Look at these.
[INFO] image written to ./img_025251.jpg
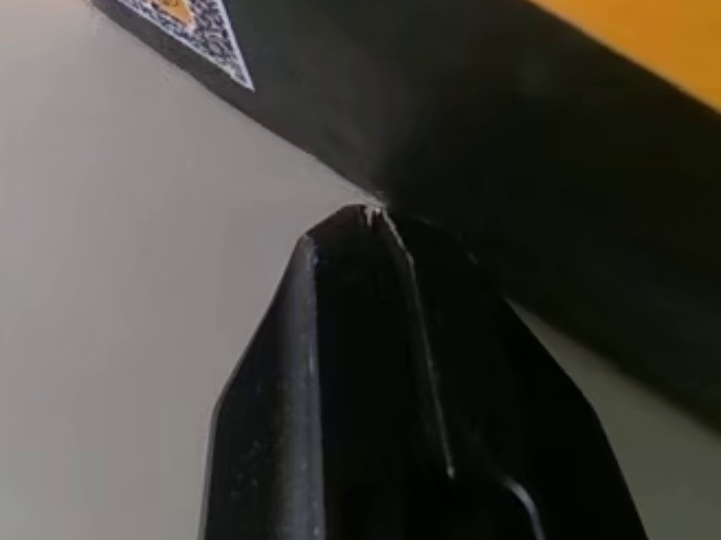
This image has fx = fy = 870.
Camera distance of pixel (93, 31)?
0.112 m

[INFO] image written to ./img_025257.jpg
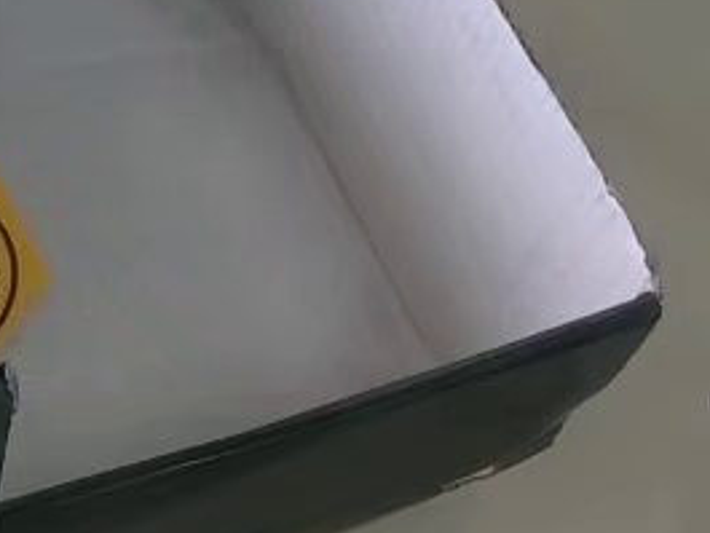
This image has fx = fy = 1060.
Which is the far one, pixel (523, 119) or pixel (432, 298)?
pixel (432, 298)

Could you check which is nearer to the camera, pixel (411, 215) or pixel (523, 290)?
pixel (523, 290)

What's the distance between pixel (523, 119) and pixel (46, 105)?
0.111 m

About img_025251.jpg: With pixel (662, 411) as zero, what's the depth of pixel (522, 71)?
-0.029 m

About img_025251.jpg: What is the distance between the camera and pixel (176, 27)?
0.090 m

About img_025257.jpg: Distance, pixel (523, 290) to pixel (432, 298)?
0.034 m

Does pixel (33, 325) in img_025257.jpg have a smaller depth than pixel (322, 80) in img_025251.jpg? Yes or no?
no

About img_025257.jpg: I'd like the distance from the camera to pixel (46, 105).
0.235 m

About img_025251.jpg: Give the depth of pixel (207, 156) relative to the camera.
0.107 m

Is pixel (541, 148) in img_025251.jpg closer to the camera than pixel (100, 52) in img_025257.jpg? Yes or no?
yes

